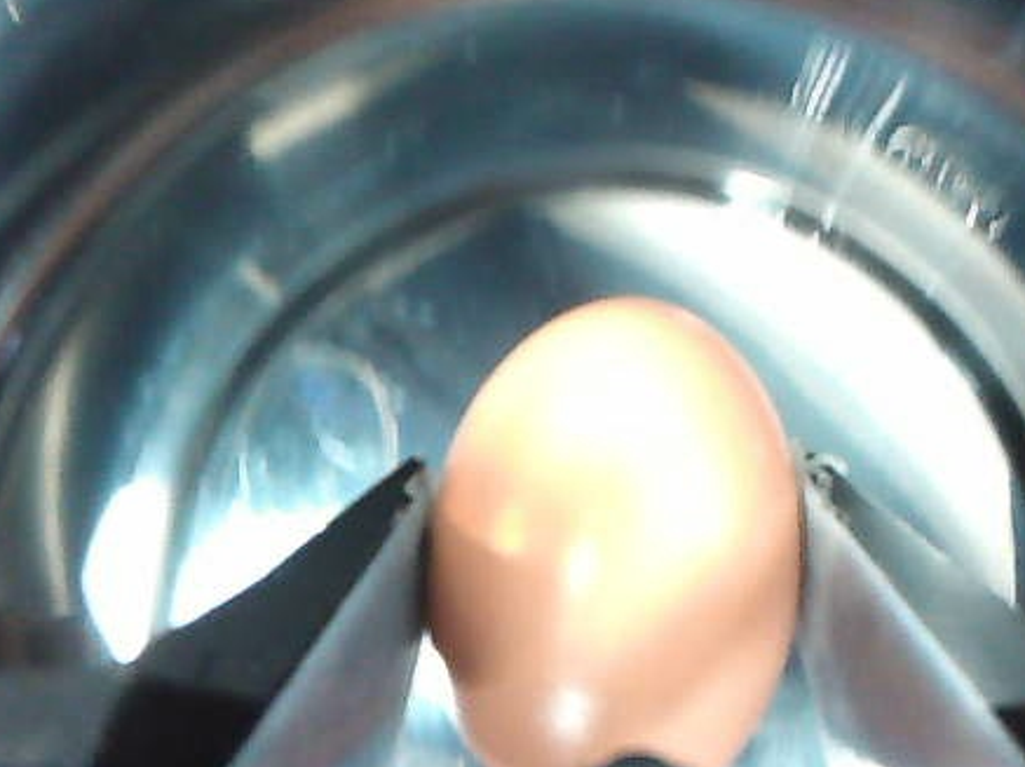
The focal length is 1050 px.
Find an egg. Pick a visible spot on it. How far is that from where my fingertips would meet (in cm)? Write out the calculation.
Where the fingertips would meet: pixel (625, 484), depth: about 13.4 cm
Egg: pixel (615, 571), depth: about 10.3 cm
Forward = object depth - fingertip depth = 10.3 - 13.4 = -3.1 cm
Right of the fingertips: about -0.1 cm
Down from the fingertips: about 0.3 cm
Distance = sqrt(forward^2 + right^2 + down^2) = sqrt((-3.1)^2 + (-0.1)^2 + 0.3^2) = 3.1 cm
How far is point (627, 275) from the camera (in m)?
0.17
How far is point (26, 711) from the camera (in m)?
0.06
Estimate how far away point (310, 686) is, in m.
0.09
